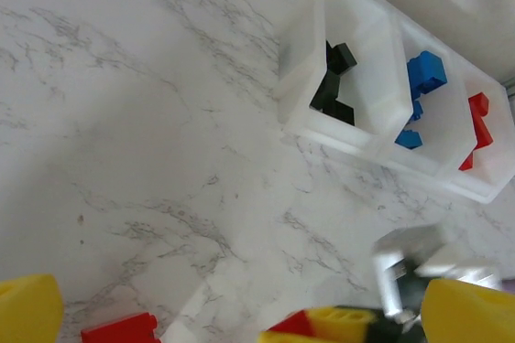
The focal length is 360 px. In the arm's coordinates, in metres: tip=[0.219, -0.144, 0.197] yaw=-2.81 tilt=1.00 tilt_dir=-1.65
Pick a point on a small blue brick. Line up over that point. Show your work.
Small blue brick: at (410, 139)
Going straight down, the gripper lands at: (96, 308)
Gap right in the image ≈ 0.340 m
Gap up in the image ≈ 0.210 m
Image right, in the arm's axes = (cos(yaw), sin(yaw)) = (cos(-2.81), sin(-2.81)) = (-0.946, -0.326)
Image up, in the arm's axes = (-sin(yaw), cos(yaw)) = (0.326, -0.946)
Move = gap right × image right + gap up × image up = 0.340 × (-0.946, -0.326) + 0.210 × (0.326, -0.946) = (-0.253, -0.309) m
New position = tip + move = (0.219, -0.144) + (-0.253, -0.309) = (-0.034, -0.453) m
Distance to move = √((-0.253)² + (-0.309)²) = 0.399 m
Lined up before the move (within 0.02 m)? 0.399 ≥ 0.02, so no
